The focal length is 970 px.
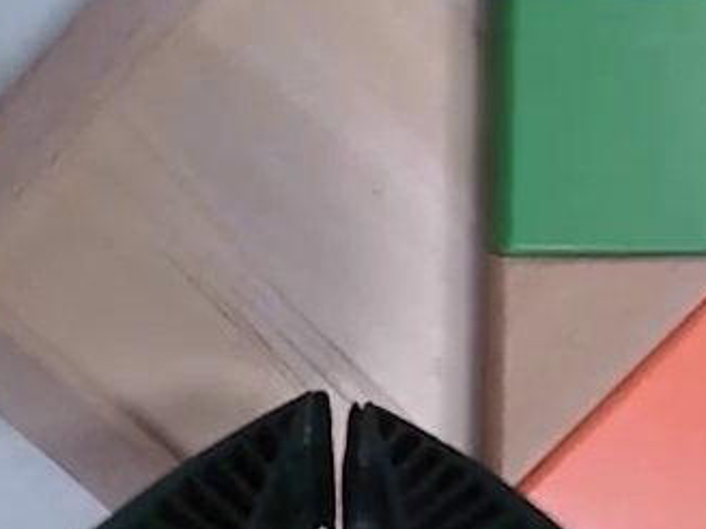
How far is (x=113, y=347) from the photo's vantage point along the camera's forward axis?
0.134 meters

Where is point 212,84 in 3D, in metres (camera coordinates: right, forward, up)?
(-0.019, 0.131, 0.024)

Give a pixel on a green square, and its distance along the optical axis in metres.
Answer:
(627,115), 0.127 metres

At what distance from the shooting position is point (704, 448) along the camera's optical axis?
5.20 inches

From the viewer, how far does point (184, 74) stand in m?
0.131

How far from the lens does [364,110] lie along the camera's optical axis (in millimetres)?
133

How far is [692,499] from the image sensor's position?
0.133m

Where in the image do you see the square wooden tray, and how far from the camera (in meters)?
(205, 201), 0.133 meters

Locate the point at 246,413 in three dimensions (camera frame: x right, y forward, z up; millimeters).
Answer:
(-15, 136, -21)

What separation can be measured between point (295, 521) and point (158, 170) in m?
0.050

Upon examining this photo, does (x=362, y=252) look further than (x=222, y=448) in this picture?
Yes

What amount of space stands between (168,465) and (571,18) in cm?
8.1

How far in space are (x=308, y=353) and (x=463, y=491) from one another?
3.7cm

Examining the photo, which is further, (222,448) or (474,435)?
(474,435)

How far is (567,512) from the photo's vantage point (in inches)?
5.20

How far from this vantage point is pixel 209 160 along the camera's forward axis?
132 mm

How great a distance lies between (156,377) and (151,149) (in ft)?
0.103

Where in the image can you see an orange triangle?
(648,448)

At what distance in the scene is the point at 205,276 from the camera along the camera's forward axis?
0.439ft
